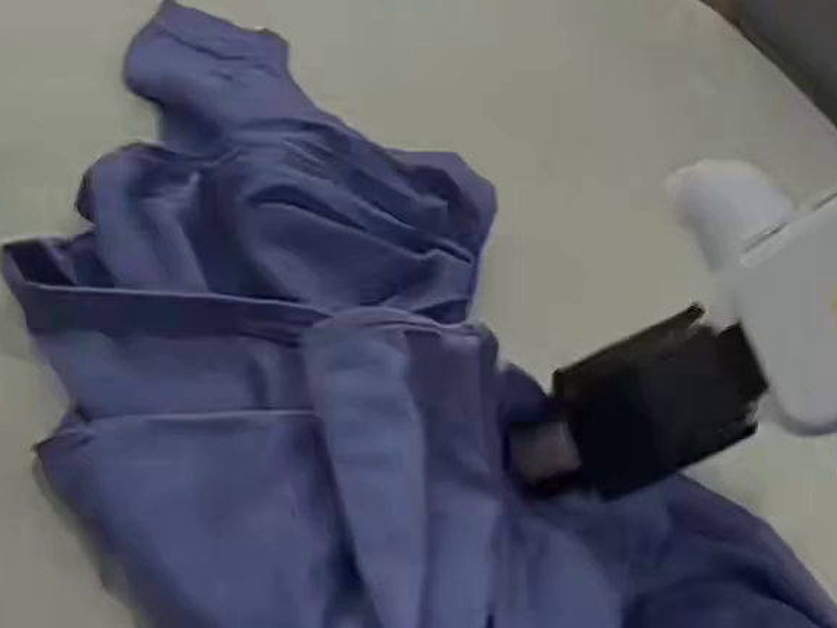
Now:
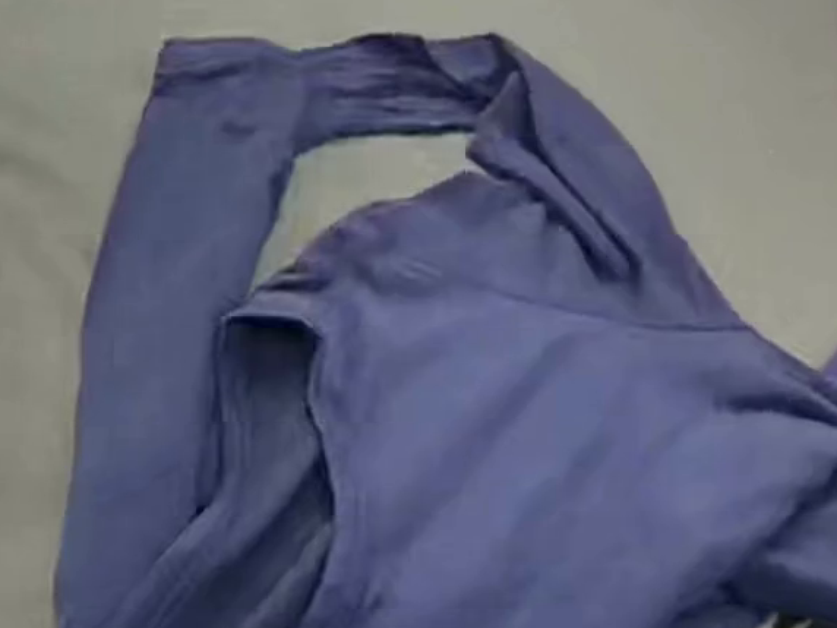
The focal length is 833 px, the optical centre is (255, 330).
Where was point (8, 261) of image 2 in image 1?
out of view
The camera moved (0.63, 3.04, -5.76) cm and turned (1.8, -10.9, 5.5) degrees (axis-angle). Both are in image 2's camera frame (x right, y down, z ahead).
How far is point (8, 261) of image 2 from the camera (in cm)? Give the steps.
Match in image 1: out of view, so can't triangulate
Depth ≈ 36.0 cm
